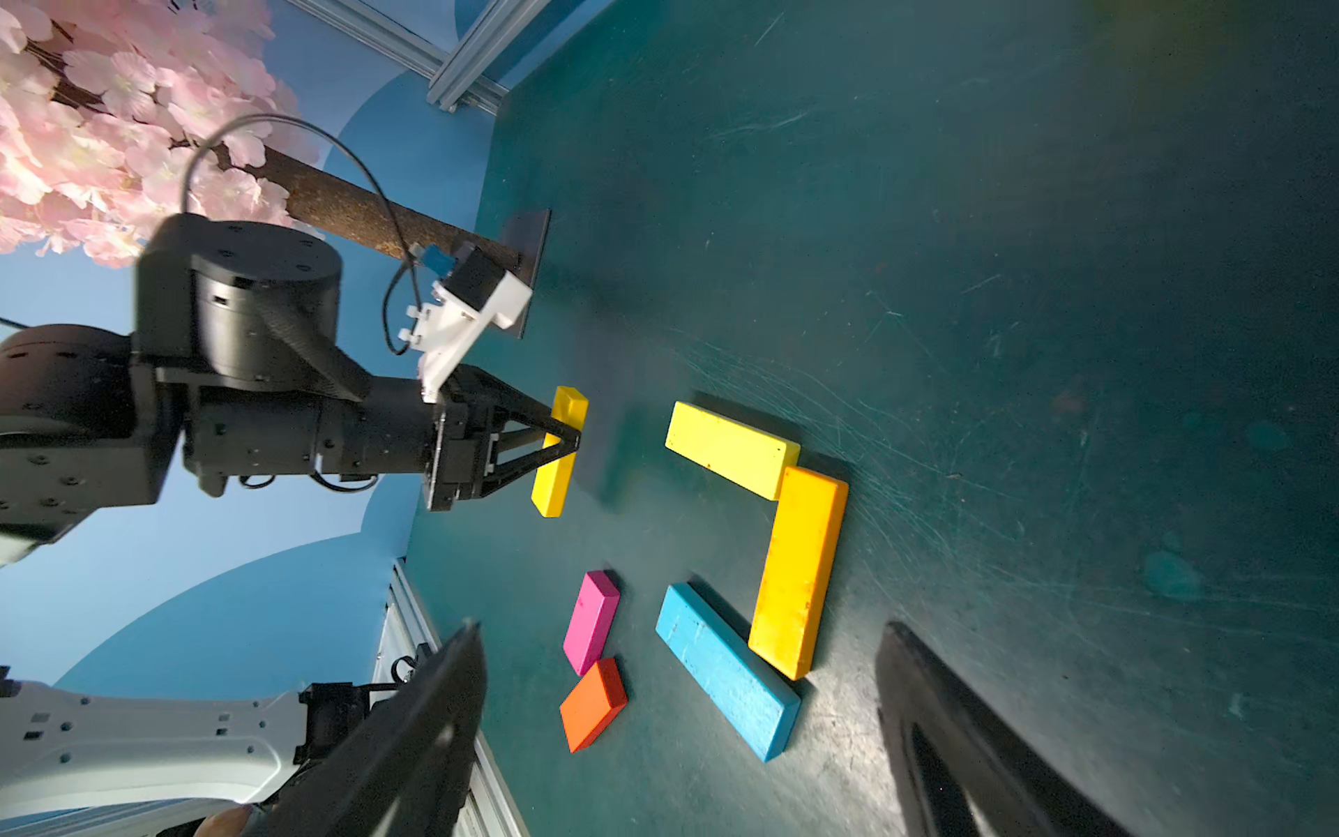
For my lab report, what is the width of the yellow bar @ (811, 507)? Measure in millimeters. About 30 millimeters.
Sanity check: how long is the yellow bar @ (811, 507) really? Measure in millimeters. About 89 millimeters.
